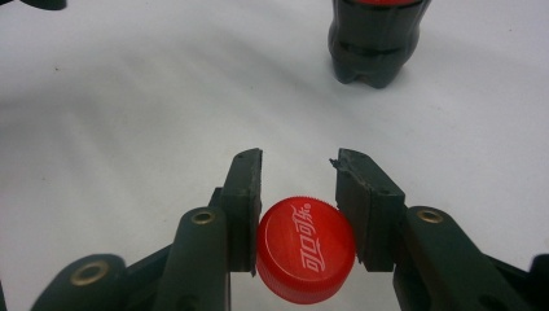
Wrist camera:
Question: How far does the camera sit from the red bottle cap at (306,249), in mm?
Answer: 77 millimeters from the camera.

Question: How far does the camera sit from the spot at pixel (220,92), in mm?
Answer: 226 millimeters from the camera.

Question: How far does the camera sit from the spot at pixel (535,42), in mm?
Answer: 220 millimeters from the camera.

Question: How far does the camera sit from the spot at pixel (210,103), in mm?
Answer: 220 millimeters from the camera.

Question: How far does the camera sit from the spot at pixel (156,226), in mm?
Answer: 165 millimeters from the camera.

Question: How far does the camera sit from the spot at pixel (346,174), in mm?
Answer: 89 millimeters from the camera.

